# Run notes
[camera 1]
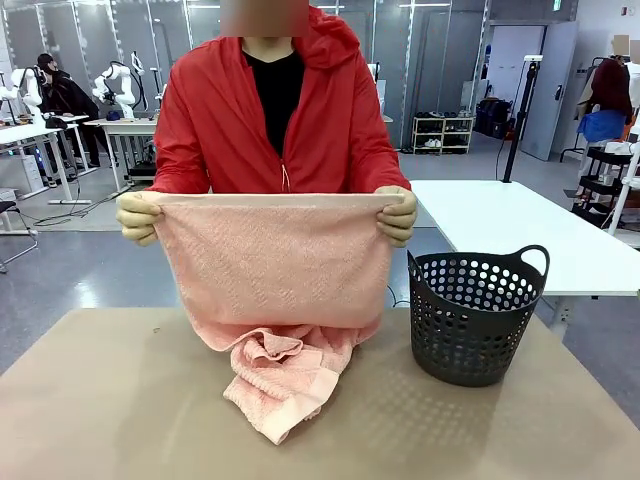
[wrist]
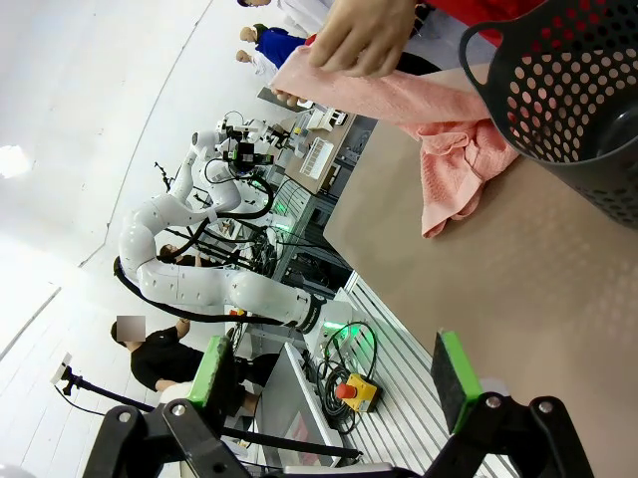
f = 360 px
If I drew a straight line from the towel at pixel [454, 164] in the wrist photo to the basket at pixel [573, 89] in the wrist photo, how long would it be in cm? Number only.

29.2

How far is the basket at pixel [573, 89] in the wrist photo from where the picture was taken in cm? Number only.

34.5

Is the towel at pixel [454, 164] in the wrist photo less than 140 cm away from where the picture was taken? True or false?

True.

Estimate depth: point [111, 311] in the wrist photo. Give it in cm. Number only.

358.5

